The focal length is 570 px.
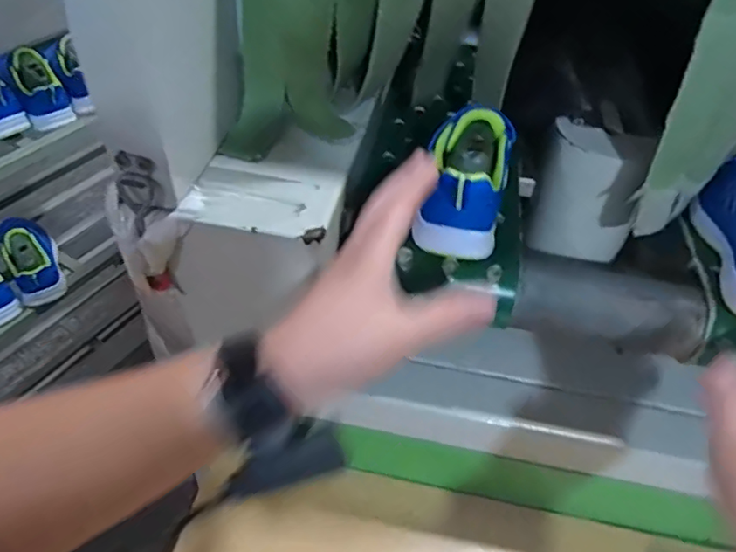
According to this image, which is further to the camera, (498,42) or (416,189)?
(498,42)

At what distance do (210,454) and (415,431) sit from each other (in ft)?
0.71

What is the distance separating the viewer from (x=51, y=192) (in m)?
1.08

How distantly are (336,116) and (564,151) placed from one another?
0.20 metres

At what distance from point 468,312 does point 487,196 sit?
0.364 ft

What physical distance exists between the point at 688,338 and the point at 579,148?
175 millimetres

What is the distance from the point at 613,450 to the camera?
47.4 cm

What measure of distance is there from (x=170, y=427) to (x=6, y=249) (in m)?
0.70

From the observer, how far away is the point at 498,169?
430mm

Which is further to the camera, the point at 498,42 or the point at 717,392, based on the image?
the point at 498,42

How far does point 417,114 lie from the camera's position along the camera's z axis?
0.61 m

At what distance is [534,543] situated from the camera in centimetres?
53.4

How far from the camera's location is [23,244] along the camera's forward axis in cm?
84.0

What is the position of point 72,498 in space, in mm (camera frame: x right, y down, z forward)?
(-149, 112, 287)

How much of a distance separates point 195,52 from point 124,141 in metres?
0.08

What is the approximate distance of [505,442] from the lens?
1.598 feet

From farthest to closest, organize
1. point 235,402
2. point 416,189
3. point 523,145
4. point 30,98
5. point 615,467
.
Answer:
1. point 30,98
2. point 523,145
3. point 615,467
4. point 416,189
5. point 235,402

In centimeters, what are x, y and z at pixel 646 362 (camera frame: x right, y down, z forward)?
(25.7, 7.9, 52.4)

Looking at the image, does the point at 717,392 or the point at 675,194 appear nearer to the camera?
the point at 717,392

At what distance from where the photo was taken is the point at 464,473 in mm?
559

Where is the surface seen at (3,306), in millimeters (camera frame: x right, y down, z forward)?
(-538, 44, 836)

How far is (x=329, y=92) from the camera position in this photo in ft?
1.51

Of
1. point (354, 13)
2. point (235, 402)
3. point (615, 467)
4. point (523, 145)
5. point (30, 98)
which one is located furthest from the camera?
point (30, 98)
